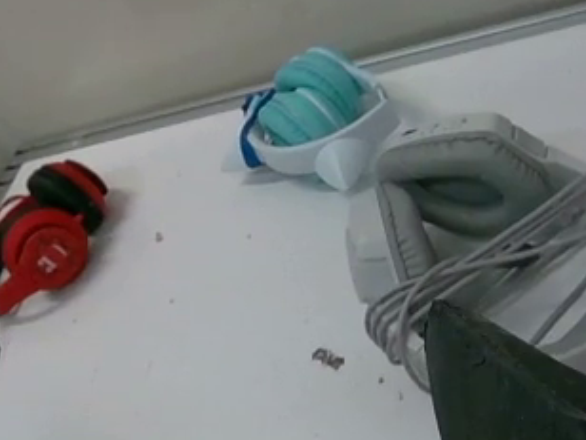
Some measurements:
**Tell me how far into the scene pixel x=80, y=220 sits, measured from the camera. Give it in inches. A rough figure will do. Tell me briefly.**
The distance from the camera to pixel x=80, y=220 is 30 inches.

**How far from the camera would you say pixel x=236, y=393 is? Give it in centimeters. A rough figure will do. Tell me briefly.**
In camera coordinates, pixel x=236, y=393 has a depth of 58 centimeters.

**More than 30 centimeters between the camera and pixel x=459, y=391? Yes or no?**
No

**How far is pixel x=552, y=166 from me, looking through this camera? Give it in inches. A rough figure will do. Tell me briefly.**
Relative to the camera, pixel x=552, y=166 sits at a depth of 20 inches.

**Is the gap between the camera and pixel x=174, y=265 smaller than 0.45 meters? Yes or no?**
No

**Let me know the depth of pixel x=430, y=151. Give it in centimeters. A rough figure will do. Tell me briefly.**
The distance from the camera to pixel x=430, y=151 is 52 centimeters.

